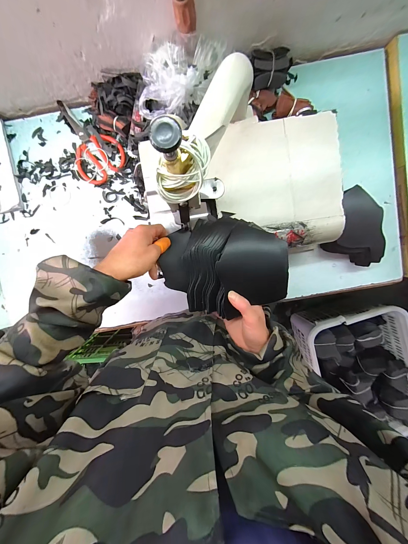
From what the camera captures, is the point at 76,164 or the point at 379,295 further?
the point at 379,295

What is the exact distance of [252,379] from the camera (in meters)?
0.259

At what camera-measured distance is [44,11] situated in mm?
311

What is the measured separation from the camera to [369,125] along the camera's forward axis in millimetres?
494

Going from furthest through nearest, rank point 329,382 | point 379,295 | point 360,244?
point 329,382
point 379,295
point 360,244

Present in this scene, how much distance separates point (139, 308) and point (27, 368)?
0.309 meters

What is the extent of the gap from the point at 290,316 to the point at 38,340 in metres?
1.308

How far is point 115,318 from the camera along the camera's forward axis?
1.743ft

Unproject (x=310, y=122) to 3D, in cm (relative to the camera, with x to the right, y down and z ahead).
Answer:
(17.8, -25.0, 35.7)

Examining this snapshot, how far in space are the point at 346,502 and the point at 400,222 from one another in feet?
1.907

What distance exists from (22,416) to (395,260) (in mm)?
751

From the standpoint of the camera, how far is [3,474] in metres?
0.162

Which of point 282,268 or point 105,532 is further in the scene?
point 282,268

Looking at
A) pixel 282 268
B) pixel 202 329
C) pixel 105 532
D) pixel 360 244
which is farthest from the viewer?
pixel 360 244

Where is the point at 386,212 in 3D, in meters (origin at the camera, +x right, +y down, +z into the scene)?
(0.439, -0.143, 0.517)

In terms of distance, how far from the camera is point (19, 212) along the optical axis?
1.658ft

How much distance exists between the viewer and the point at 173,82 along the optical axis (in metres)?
0.370

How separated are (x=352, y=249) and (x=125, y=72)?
62.0 cm

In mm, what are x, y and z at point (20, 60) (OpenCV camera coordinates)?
(-336, -386, 378)

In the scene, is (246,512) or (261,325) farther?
(261,325)

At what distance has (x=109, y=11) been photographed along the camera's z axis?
1.075 feet

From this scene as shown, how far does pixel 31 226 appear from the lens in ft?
1.673

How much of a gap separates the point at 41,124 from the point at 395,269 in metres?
0.919
